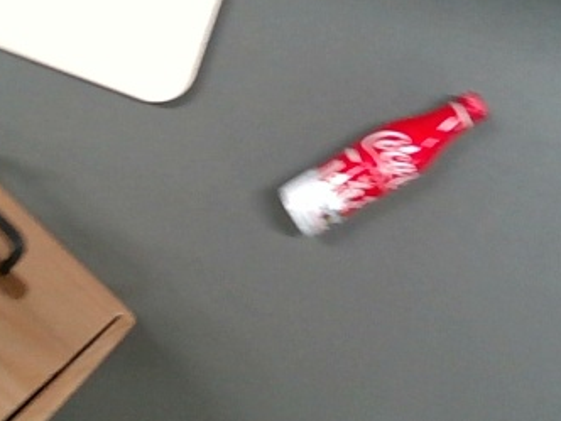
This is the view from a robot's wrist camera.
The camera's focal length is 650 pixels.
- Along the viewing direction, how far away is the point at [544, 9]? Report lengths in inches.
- 22.7in or so.
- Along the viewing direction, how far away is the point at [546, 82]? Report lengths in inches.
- 23.1in or so.
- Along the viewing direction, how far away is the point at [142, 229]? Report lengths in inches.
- 24.3in or so.
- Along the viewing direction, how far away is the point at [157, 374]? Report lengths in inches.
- 25.1in or so.
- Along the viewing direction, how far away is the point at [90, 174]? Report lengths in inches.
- 24.1in or so.
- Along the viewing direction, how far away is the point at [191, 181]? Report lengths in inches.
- 24.0in or so.
